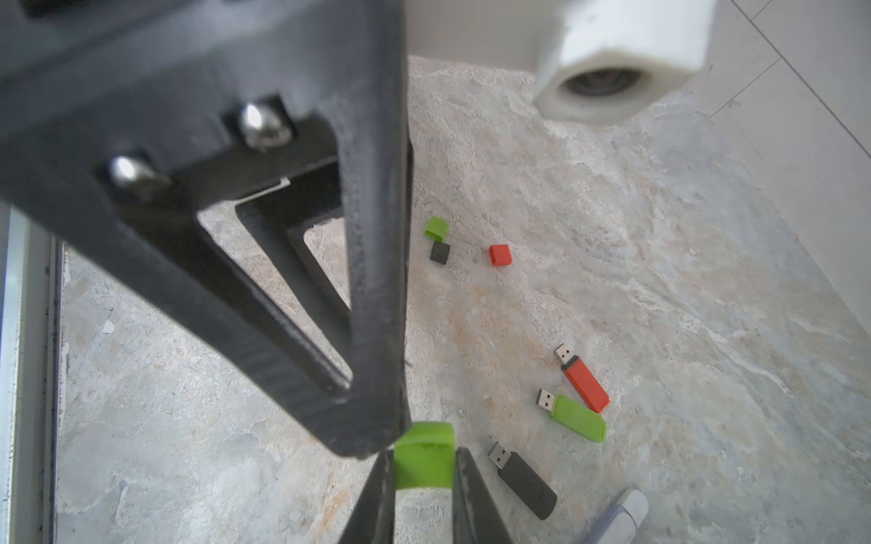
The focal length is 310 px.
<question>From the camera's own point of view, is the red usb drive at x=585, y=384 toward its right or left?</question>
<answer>right</answer>
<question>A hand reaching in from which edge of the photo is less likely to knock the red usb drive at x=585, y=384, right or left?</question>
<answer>left</answer>
